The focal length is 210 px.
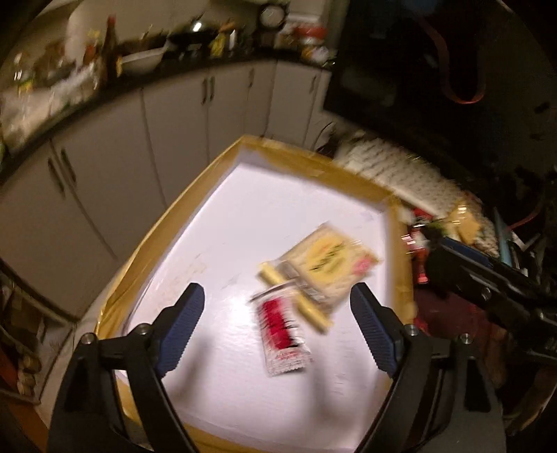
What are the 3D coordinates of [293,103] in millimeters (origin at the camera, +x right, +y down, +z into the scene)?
(132, -954, 1419)

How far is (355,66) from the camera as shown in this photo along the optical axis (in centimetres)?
27.6

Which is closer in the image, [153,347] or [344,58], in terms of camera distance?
[153,347]

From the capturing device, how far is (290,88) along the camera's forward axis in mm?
1330

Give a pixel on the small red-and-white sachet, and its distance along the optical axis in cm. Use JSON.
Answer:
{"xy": [284, 331], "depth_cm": 14.5}

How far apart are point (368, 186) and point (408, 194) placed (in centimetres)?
8.6

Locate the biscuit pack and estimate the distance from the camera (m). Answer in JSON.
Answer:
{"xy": [324, 268], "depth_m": 0.181}

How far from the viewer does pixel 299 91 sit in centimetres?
133.3

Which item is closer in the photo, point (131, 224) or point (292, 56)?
point (131, 224)

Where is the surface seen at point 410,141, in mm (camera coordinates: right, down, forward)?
(265, -175, 338)

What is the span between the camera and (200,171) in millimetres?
1150

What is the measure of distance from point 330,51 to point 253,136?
107.1cm

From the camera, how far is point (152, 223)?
3.107 ft

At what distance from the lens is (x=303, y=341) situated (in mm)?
140

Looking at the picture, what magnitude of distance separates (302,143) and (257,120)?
1.385 ft

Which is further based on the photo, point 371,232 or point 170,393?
point 371,232

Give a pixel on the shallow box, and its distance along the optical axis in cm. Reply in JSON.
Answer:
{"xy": [313, 181], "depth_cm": 28.5}

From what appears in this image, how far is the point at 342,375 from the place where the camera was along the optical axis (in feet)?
0.46

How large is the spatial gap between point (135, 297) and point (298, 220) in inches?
7.26

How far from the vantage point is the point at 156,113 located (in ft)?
2.15
